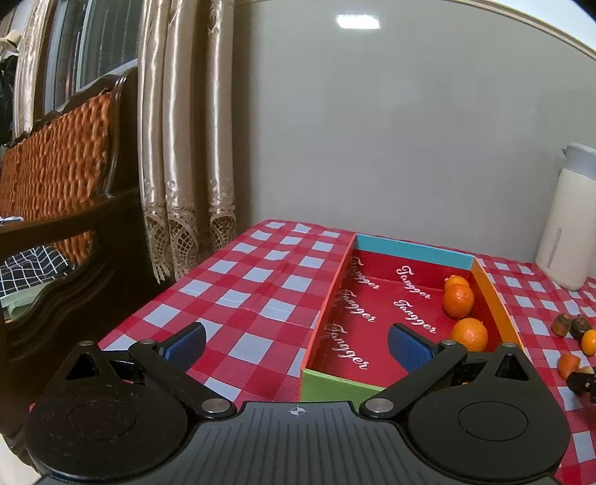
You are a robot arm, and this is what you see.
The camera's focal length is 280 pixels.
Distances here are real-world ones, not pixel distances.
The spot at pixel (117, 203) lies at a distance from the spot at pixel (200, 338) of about five hundred seventy-one millimetres.
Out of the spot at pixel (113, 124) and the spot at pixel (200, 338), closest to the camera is the spot at pixel (200, 338).
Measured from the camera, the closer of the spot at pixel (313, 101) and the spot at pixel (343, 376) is the spot at pixel (343, 376).
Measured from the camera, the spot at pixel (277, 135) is five hundred fifty-five millimetres away.
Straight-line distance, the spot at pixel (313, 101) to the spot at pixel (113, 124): four hundred seventy-seven millimetres.
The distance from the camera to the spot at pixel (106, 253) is five hundred sixty-five millimetres.
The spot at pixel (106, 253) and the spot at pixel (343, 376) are six hundred twenty-four millimetres apart.
